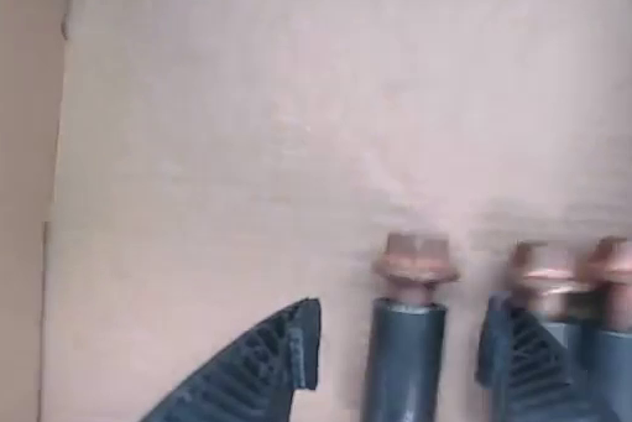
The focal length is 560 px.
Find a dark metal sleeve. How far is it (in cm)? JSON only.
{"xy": [407, 334], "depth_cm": 12.6}
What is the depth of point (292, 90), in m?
0.152
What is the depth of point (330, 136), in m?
0.151
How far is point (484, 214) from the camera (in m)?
0.145
